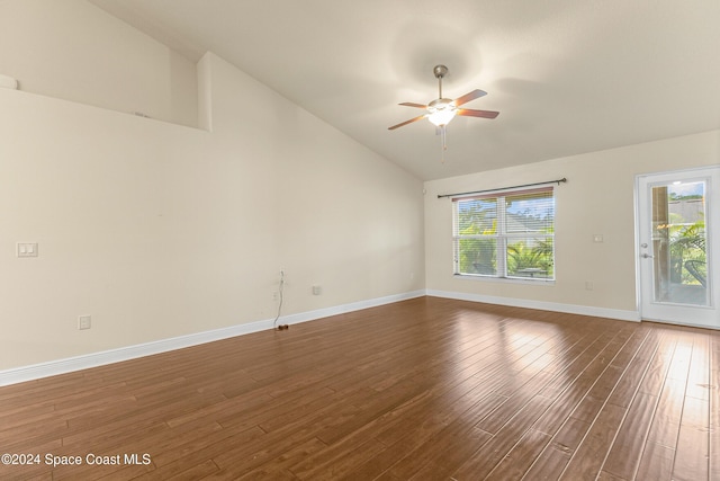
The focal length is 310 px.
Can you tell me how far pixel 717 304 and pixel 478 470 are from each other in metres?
4.39

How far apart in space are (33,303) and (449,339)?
4041 millimetres

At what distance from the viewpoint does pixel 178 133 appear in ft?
11.4

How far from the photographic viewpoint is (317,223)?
4.73 metres

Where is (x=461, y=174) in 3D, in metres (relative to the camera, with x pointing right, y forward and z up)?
(1.94, 5.87, 1.27)

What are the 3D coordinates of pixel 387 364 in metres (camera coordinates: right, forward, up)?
(0.26, 2.87, -1.16)

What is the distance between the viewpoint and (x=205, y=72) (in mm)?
3777

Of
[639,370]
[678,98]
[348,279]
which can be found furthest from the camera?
[348,279]

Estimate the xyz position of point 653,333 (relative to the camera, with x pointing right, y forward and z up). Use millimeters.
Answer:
(3495, 3666, -1114)

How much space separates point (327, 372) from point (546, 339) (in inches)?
99.6

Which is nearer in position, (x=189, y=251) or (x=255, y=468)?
(x=255, y=468)

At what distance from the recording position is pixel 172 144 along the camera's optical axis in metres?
3.44

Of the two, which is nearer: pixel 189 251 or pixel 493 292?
pixel 189 251

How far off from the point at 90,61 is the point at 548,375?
541 cm

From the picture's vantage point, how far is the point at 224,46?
3.61 meters

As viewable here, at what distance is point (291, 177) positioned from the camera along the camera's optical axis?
14.6 ft

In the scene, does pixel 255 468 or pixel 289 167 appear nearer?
pixel 255 468

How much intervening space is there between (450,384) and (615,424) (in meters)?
1.01

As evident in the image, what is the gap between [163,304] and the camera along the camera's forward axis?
335cm

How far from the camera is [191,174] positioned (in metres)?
3.58

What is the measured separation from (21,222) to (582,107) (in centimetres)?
579

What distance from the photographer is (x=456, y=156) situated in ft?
17.2

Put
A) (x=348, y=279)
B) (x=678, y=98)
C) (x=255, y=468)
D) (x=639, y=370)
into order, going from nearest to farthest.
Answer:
(x=255, y=468) < (x=639, y=370) < (x=678, y=98) < (x=348, y=279)
